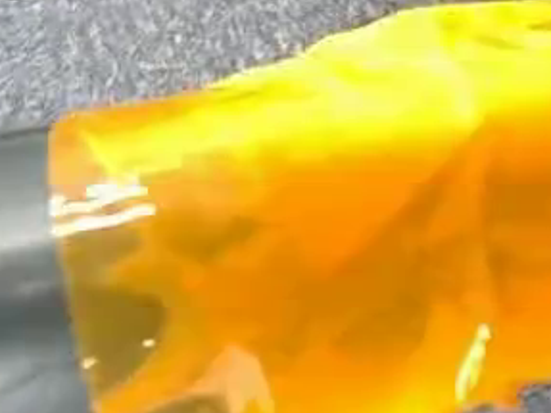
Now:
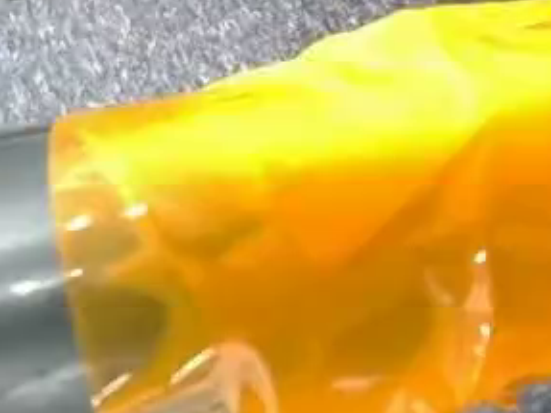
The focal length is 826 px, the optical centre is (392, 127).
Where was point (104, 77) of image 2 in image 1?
[159, 39]
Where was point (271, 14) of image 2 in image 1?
out of view
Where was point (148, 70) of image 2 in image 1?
[203, 37]
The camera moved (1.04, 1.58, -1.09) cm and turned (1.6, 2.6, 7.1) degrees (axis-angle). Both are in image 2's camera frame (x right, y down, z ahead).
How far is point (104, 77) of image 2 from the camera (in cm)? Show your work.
Match in image 1: (159, 39)
Lens distortion: small
With the camera's turn undone = (159, 39) rotated by (-1.6, -2.6, -7.1) degrees = (111, 93)
Shift in y = 93 - 77 = 16 px
Pixels from centre = 93 - 127 = -34 px
Depth = (focal length * move down - pixels from centre * move ahead) / shift = (826 * 1.58 - (-34) * (-1.09)) / 16 = (1305.08 - 37.06) / 16 = 1268.02 / 16 = 79.3 cm
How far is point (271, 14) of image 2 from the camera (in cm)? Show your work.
Match in image 1: out of view, so can't triangulate
Depth by eye ~ 73.7 cm
